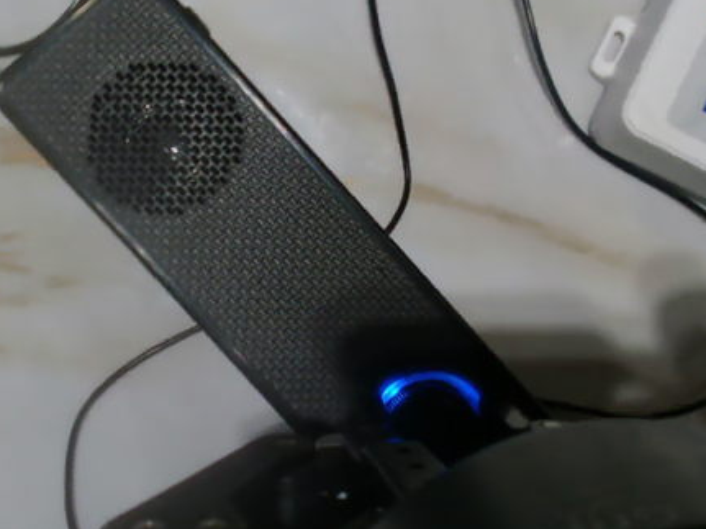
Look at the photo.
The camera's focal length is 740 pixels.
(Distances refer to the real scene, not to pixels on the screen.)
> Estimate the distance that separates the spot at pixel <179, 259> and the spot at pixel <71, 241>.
roughly 6.6 cm
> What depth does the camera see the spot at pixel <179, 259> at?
roughly 21.9 cm
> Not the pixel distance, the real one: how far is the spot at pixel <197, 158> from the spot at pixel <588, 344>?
roughly 15.7 cm
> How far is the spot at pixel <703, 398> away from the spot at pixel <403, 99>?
roughly 15.5 cm
